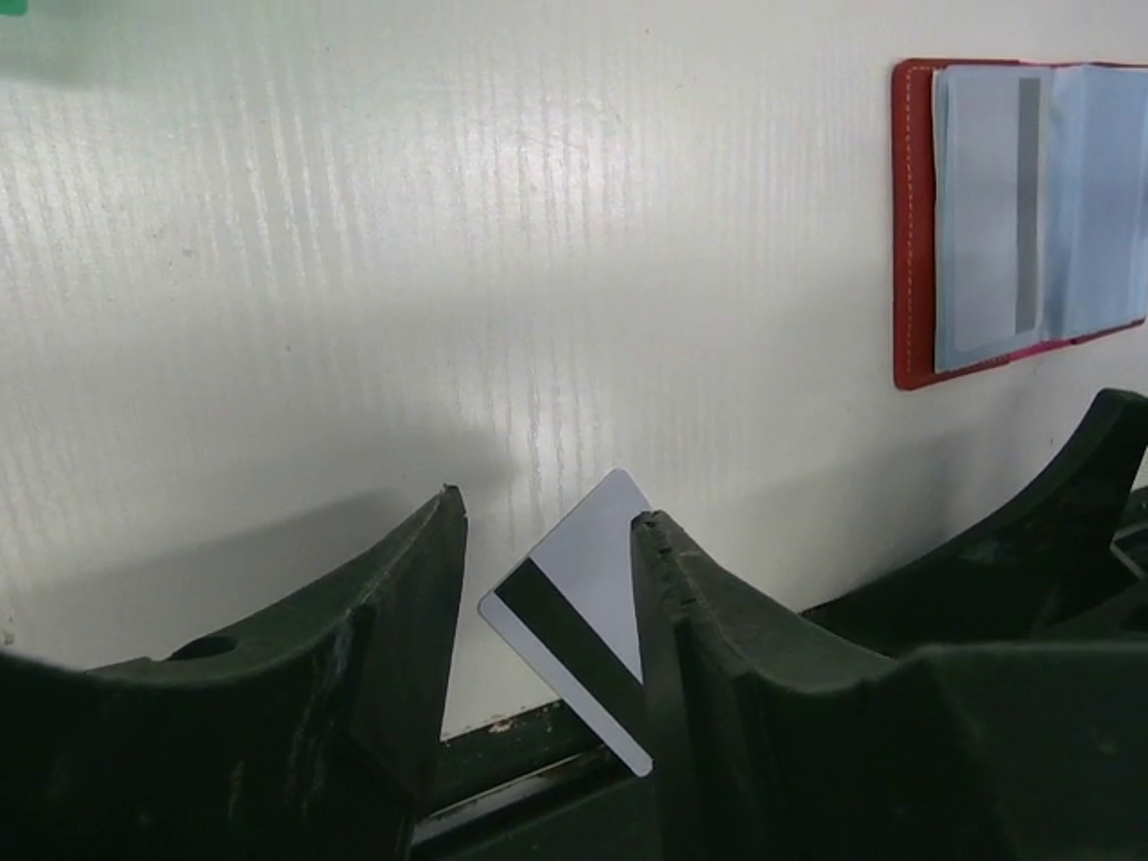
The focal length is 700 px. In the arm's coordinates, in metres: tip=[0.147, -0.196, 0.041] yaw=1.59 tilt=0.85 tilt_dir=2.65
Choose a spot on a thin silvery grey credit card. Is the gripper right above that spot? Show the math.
Thin silvery grey credit card: pixel (560, 608)
Spot straight below the gripper: (496, 499)
Offset right in the image: about 0.017 m
Offset up in the image: about -0.032 m
Image right, in the arm's axes = (cos(yaw), sin(yaw)) = (cos(1.59), sin(1.59)) = (-0.019, 1.000)
Image up, in the arm's axes = (-sin(yaw), cos(yaw)) = (-1.000, -0.019)
Move = offset right * image right + offset up * image up = 0.017 * (-0.019, 1.000) + (-0.032) * (-1.000, -0.019) = (0.032, 0.018) m
New position = tip + move = (0.147, -0.196) + (0.032, 0.018) = (0.179, -0.178) m
Distance to move = sqrt(0.032^2 + 0.018^2) = 0.037 m
Lined up (within 0.02 m)? 0.037 >= 0.02, so no
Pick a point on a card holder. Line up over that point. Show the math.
Card holder: pixel (1017, 160)
Spot straight below the gripper: (496, 499)
Offset right in the image: about 0.188 m
Offset up in the image: about 0.097 m
Image right, in the arm's axes = (cos(yaw), sin(yaw)) = (cos(1.59), sin(1.59)) = (-0.019, 1.000)
Image up, in the arm's axes = (-sin(yaw), cos(yaw)) = (-1.000, -0.019)
Move = offset right * image right + offset up * image up = 0.188 * (-0.019, 1.000) + 0.097 * (-1.000, -0.019) = (-0.101, 0.186) m
New position = tip + move = (0.147, -0.196) + (-0.101, 0.186) = (0.046, -0.010) m
Distance to move = sqrt((-0.101)^2 + 0.186^2) = 0.212 m
Already lined up (within 0.02 m)? 0.212 >= 0.02, so no
